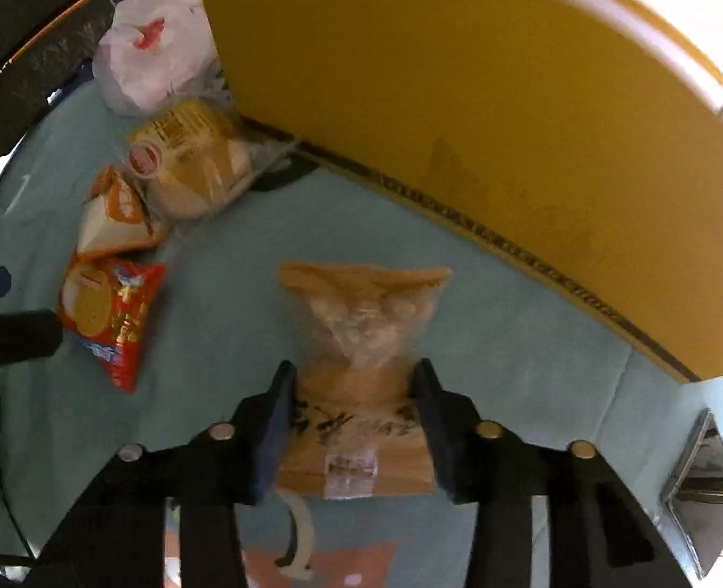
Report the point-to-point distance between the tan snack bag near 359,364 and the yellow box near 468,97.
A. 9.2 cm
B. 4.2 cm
A.
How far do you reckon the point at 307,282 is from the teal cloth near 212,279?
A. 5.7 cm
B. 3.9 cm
A.
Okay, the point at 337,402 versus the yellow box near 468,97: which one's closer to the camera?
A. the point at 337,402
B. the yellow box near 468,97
B.
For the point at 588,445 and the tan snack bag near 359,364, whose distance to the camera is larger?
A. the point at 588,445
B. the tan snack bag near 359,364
B.
